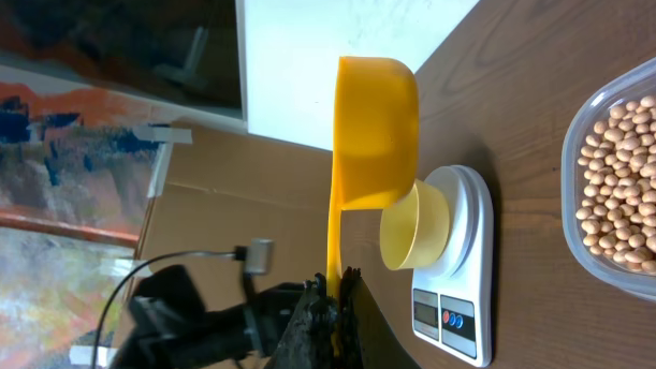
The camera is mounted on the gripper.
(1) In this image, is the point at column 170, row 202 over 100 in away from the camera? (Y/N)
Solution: N
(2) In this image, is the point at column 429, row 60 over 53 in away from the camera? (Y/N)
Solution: N
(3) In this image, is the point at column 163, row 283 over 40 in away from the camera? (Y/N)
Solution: N
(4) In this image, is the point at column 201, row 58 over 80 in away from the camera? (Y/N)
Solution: N
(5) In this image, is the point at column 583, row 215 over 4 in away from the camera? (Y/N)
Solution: Y
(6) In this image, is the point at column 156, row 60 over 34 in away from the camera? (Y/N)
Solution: Y
